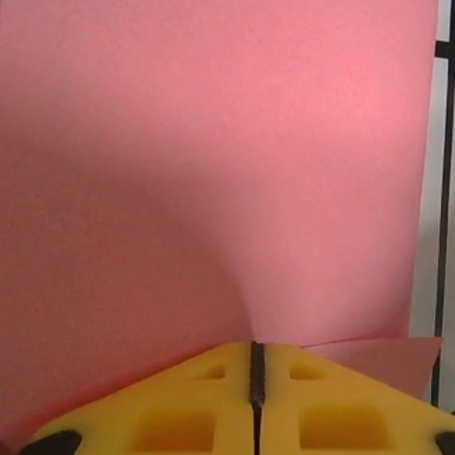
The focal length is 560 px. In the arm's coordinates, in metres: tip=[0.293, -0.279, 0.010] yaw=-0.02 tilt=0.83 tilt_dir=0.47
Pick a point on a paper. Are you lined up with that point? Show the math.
Paper: at (219, 0)
Going straight down, the gripper lands at: (241, 362)
Error right in the picture ≈ -0.005 m
Error up in the picture ≈ 0.061 m
Picture right, in the arm's axes = (cos(yaw), sin(yaw)) = (cos(-0.02), sin(-0.02)) = (1.000, -0.020)
Picture up, in the arm's axes = (-sin(yaw), cos(yaw)) = (0.020, 1.000)
Move = error right × picture right + error up × picture up = -0.005 × (1.000, -0.020) + 0.061 × (0.020, 1.000) = (-0.004, 0.061) m
Target = tip + move = (0.293, -0.279) + (-0.004, 0.061) = (0.289, -0.218) m
Length of the move = √((-0.004)² + 0.061²) = 0.061 m
Lined up (within 0.02 m)? 0.061 ≥ 0.02, so no
